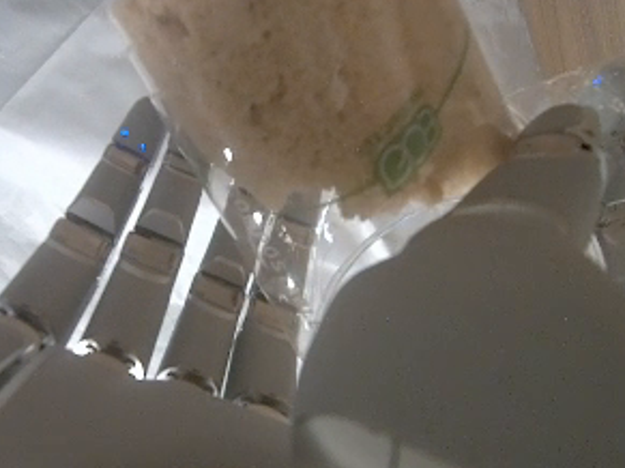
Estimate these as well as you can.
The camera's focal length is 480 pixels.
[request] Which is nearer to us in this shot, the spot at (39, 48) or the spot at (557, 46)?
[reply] The spot at (39, 48).
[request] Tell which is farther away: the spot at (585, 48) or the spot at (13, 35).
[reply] The spot at (585, 48).
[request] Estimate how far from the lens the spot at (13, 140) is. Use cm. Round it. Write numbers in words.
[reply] Forty-eight centimetres.
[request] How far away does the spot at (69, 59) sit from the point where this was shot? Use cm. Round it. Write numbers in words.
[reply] Forty-seven centimetres.
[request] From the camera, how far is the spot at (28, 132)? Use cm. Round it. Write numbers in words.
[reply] Forty-eight centimetres.
